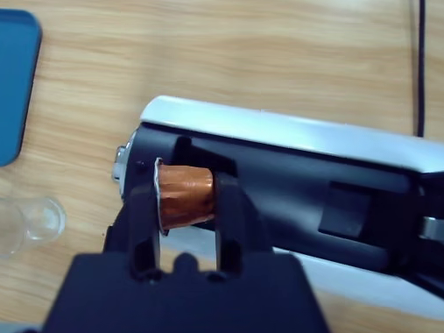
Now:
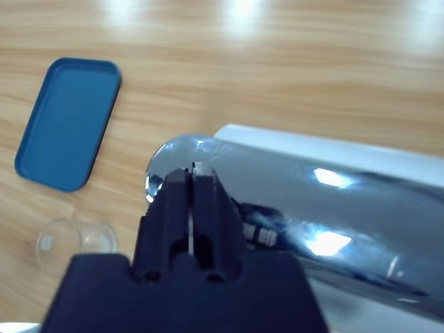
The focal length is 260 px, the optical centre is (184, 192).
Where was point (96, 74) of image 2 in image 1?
[11, 26]
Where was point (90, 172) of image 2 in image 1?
[21, 142]
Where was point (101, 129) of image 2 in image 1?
[26, 92]
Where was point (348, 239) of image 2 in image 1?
moved
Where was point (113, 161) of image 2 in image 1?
[45, 128]
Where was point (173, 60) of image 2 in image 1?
[100, 9]
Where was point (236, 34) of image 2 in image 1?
out of view
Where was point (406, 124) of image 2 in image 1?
[328, 80]
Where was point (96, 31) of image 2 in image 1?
out of view
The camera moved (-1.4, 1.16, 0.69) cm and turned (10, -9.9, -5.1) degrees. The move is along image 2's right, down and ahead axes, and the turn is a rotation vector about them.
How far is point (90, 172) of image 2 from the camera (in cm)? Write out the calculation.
Same point in image 1: (21, 142)
Lens distortion: small
Without the rotation = (21, 142) rotated by (-10, 9.9, 5.1) degrees = (83, 179)
Shift in x = 83 - 90 = -7 px, too small to triangulate
Estimated depth ≈ 41.9 cm
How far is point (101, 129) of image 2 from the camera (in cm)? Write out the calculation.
Same point in image 1: (26, 92)
Lens distortion: small
Without the rotation = (26, 92) rotated by (-10, 9.9, 5.1) degrees = (94, 137)
Shift in y = 137 - 129 = 8 px, too small to triangulate
Estimated depth ≈ 42.2 cm
